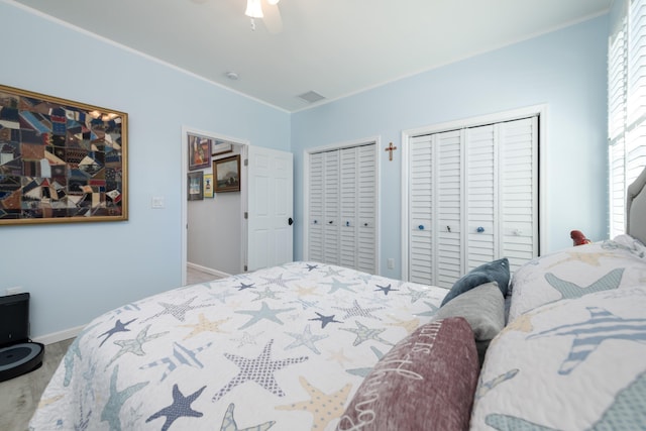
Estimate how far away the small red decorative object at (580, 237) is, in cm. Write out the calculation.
Edge pixels: (571, 239), (589, 239)
Real size ≈ 11.2 cm
Size in pixels = 589 - 571 = 18 px
Focal length ≈ 260 px
Distance = focal length × real size / size in pixels = 260 × 11.2 / 18 = 161.8 cm
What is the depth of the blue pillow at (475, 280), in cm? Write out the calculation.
Edge pixels: (442, 299), (509, 291)
Real size ≈ 29.0 cm
Size in pixels = √((509 - 442)² + (299 - 291)²) = 67 px
Distance = focal length × real size / size in pixels = 260 × 29.0 / 67 = 112.5 cm
